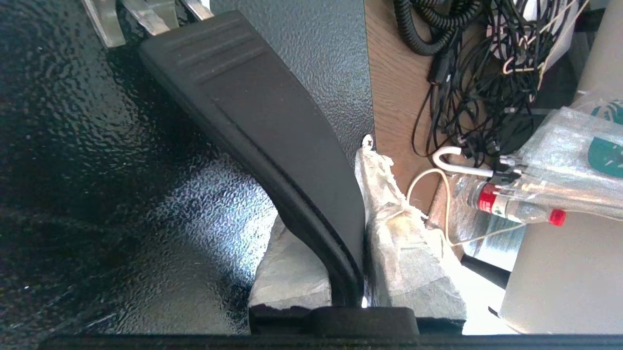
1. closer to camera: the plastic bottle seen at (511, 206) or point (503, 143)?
The plastic bottle seen at (511, 206).
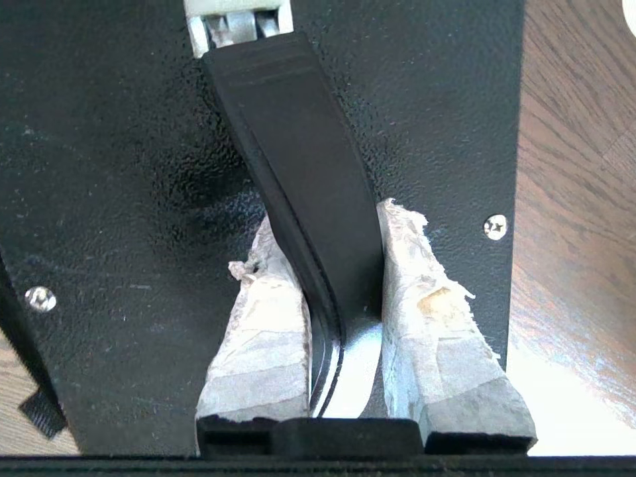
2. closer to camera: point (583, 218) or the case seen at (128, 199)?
The case seen at (128, 199).
